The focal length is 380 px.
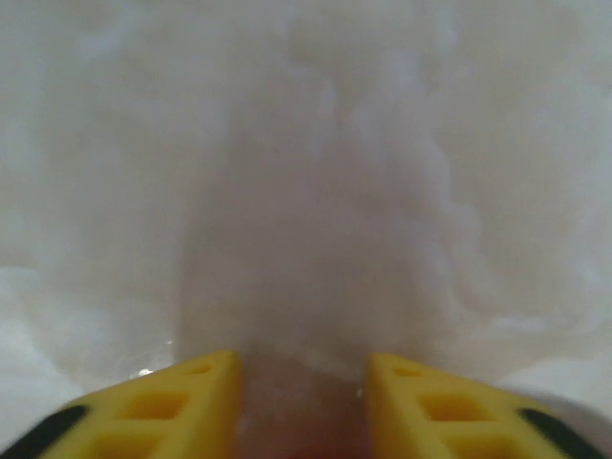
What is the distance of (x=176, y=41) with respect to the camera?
82 millimetres

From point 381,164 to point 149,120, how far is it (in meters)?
0.054

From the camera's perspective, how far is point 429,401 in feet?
0.235

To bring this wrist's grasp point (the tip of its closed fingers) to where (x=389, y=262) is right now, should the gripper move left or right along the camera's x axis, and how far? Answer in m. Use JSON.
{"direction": "right", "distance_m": 0.021}

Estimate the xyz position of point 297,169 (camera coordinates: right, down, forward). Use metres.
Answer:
(0.000, -0.015, 0.087)

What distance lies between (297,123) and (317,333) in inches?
2.00

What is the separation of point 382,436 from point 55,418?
0.201 ft

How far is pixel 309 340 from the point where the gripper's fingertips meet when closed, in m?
0.007

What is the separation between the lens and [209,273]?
0.091 m

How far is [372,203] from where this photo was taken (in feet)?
0.291

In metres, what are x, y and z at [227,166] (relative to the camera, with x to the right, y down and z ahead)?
(-0.017, -0.015, 0.087)

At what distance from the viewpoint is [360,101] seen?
3.34 inches

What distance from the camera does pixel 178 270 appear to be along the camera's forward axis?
91 millimetres

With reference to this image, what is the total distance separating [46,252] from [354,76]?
84 mm

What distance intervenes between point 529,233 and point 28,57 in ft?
0.402

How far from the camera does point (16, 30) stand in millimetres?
82

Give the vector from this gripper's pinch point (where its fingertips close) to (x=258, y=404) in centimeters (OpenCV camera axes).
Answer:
(-1.1, 1.0, 0.4)

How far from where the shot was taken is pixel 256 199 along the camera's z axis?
0.088 meters

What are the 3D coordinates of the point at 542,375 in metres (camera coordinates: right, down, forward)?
(0.063, 0.037, 0.097)

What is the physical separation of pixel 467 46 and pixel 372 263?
5.3 centimetres

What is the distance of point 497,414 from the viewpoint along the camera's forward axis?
0.207ft
